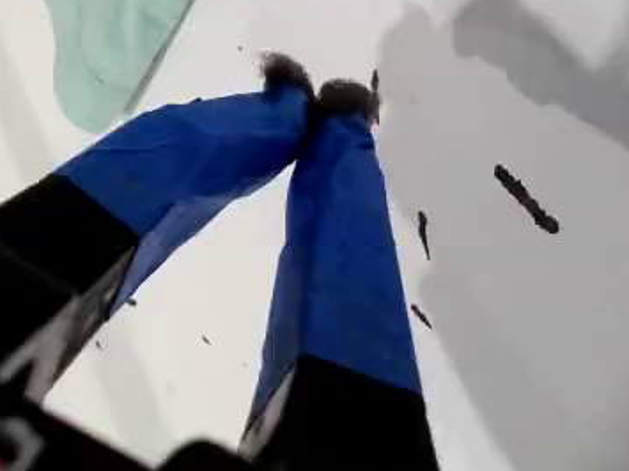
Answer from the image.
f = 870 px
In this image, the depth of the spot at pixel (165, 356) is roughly 27.4 cm.
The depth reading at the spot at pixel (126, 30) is 23.7 cm.
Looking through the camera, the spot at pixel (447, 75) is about 16.6 cm away.
